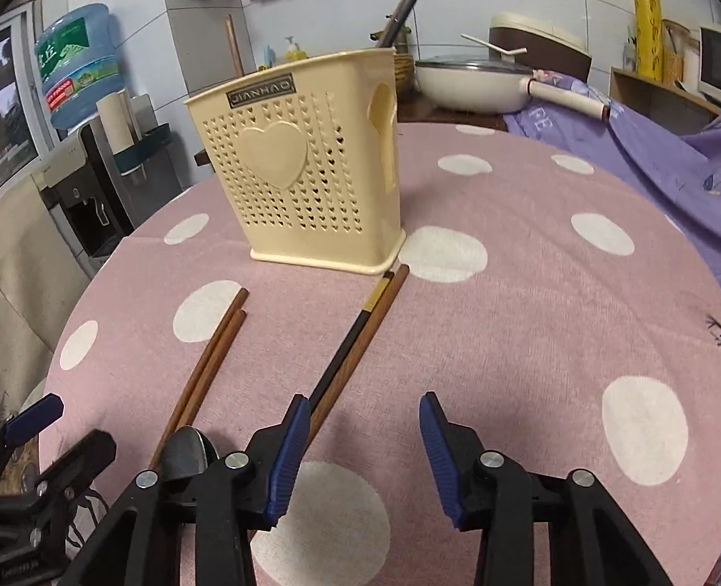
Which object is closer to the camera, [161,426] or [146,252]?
[161,426]

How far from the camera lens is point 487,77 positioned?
49.5 centimetres

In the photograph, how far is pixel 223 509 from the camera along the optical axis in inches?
2.09

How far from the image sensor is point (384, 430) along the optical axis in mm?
147

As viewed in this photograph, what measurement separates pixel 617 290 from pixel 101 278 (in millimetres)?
576

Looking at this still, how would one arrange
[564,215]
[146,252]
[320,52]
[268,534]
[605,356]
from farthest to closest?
[320,52], [146,252], [564,215], [605,356], [268,534]

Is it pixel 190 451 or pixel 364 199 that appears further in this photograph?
pixel 364 199

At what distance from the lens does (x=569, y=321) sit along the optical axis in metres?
0.174

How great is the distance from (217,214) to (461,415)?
368 mm

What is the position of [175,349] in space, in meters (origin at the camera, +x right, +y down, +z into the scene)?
(-0.142, 0.041, 0.211)

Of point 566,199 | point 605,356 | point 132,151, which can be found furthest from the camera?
point 132,151

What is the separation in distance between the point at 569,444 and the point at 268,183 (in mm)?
244

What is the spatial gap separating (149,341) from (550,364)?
11.70 inches

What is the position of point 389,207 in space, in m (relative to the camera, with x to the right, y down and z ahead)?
(0.020, -0.061, 0.218)

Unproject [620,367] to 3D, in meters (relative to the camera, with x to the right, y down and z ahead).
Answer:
(0.160, 0.042, 0.141)

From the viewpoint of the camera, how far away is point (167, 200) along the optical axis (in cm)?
84.8

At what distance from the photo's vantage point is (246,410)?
166mm

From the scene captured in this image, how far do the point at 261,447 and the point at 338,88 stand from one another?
0.543 feet

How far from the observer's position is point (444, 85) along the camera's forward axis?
0.555 meters

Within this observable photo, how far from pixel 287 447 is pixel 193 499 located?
3.2cm

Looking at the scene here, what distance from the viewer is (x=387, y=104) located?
0.605ft

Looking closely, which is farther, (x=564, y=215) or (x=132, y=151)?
(x=132, y=151)

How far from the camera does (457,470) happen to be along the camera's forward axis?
6.9 centimetres
